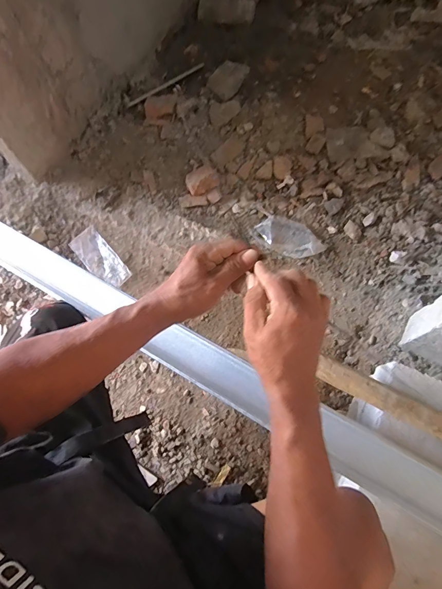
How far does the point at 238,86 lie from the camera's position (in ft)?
3.441

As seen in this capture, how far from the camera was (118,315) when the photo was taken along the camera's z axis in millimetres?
355

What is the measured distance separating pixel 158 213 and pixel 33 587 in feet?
2.690

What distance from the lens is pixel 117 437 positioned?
503 millimetres

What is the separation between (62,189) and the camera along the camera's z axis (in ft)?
3.075

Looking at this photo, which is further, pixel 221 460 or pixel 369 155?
pixel 369 155

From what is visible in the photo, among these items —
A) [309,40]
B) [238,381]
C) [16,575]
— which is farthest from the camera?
[309,40]

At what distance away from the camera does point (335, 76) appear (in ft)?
3.559

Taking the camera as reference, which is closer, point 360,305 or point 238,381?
point 238,381

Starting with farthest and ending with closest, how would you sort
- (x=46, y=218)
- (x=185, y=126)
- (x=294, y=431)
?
(x=185, y=126), (x=46, y=218), (x=294, y=431)

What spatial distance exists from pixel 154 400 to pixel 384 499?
479mm

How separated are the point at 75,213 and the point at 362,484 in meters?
0.890

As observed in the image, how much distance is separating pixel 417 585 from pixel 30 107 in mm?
1149

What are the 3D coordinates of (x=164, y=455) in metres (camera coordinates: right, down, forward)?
(-0.119, 0.341, 0.729)

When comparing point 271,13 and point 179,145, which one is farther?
point 271,13

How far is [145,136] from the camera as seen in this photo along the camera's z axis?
102.3 cm

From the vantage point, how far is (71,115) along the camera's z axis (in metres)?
0.926

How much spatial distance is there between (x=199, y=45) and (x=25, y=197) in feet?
2.496

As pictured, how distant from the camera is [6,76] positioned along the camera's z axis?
743 millimetres

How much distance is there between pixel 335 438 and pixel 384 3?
1517 mm

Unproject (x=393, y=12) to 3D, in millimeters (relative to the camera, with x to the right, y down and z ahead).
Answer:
(613, -1000, 1217)

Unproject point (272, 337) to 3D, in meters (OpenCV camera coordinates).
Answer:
(0.046, 0.038, 0.305)

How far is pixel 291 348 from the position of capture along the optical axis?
0.302 meters
